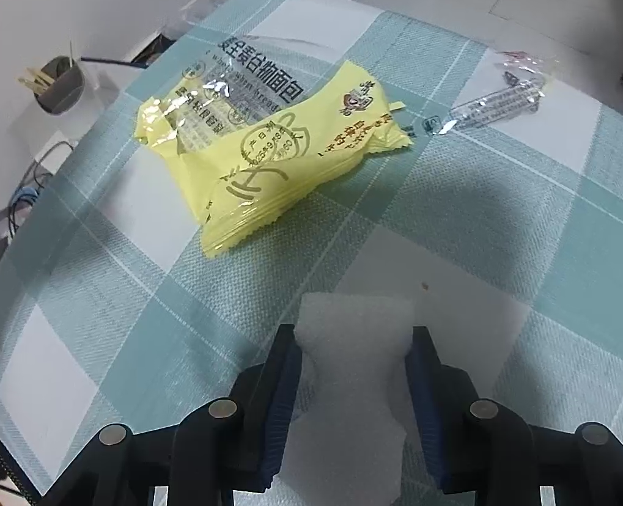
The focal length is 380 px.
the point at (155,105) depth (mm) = 177
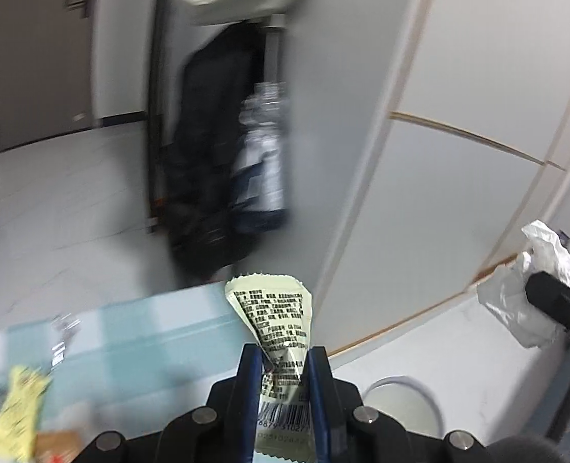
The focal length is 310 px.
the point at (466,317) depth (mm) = 1051
